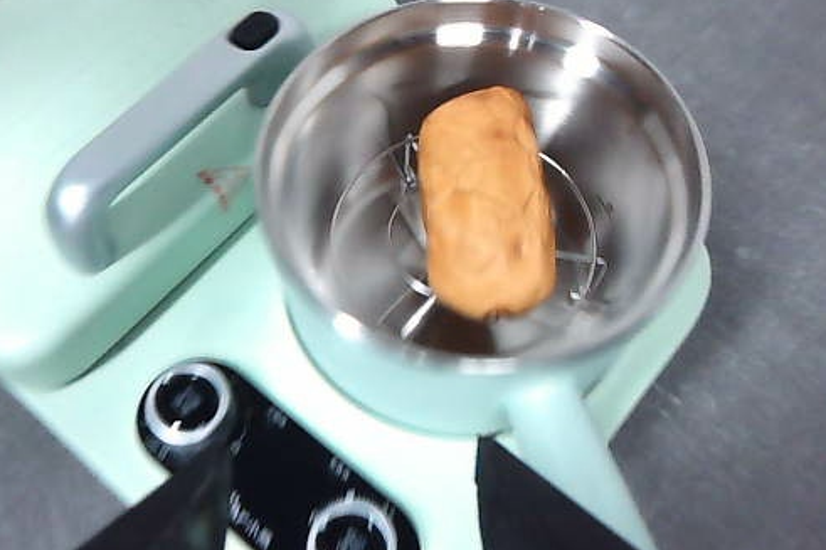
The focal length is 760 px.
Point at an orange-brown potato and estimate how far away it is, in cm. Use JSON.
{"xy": [487, 200], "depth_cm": 26.2}
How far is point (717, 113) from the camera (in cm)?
43.5
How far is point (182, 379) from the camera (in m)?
0.30
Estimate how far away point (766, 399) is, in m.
0.36
